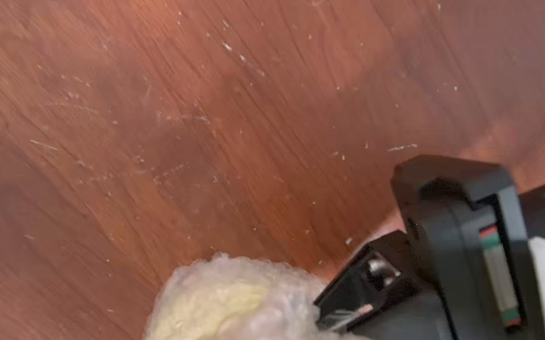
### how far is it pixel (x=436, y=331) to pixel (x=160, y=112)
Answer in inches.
5.1 in

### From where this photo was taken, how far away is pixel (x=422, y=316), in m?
0.120 m

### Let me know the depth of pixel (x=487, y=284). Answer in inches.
4.6 in

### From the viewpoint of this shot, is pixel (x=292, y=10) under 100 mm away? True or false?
false

